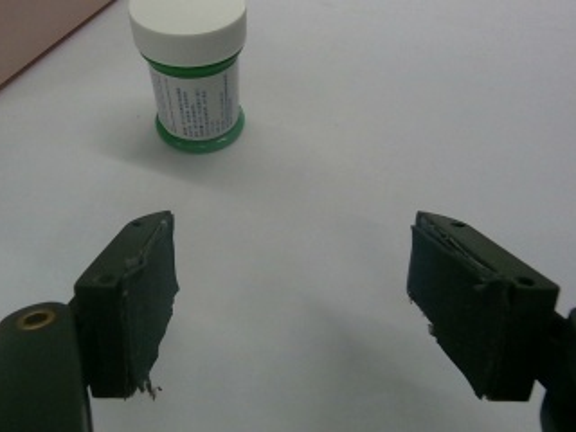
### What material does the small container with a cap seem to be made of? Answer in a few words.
Plastic

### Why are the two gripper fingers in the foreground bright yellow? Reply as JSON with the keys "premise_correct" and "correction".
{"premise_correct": false, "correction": "The gripper fingers are dark, nearly black, not bright yellow."}

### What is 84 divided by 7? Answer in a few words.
Twelve

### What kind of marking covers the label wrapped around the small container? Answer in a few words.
Lines of small printed text

### How far is the spot at [420, 254] from me, looking through this camera?
0.091 metres

